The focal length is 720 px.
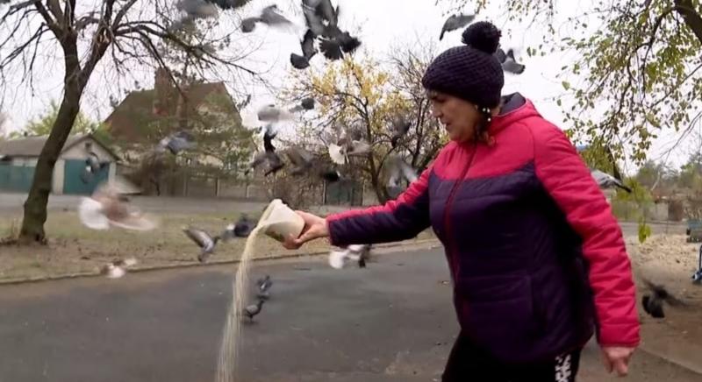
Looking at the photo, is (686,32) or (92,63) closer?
(686,32)

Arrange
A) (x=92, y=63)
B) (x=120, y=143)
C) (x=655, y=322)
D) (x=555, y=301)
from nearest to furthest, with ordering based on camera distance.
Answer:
(x=555, y=301) < (x=655, y=322) < (x=92, y=63) < (x=120, y=143)

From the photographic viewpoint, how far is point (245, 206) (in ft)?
57.5

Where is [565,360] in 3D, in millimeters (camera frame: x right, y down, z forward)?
(599, 474, 2010)

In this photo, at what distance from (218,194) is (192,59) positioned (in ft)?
31.1

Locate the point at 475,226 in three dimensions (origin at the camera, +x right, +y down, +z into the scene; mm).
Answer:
(350, 100, 2029)

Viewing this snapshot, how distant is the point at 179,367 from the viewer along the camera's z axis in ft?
19.5

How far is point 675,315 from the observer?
29.7 feet

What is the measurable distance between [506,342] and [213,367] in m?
4.45

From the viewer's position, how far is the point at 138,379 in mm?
5508

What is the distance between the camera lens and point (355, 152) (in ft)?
24.1

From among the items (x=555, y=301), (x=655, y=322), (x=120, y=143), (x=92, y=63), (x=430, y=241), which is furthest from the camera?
(x=430, y=241)

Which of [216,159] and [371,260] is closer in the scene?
[371,260]

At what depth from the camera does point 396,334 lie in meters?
7.75

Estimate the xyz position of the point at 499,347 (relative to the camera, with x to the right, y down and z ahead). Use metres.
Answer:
(0.43, 0.45, 2.06)

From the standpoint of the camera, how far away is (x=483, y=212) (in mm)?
2006

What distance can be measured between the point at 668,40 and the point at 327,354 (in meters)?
6.03

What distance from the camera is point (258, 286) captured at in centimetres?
1015

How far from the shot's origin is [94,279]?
1076cm

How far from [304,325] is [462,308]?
19.5 feet

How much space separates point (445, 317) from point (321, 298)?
6.07 feet

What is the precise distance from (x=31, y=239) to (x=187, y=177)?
6.89 m

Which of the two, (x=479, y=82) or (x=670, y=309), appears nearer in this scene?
(x=479, y=82)
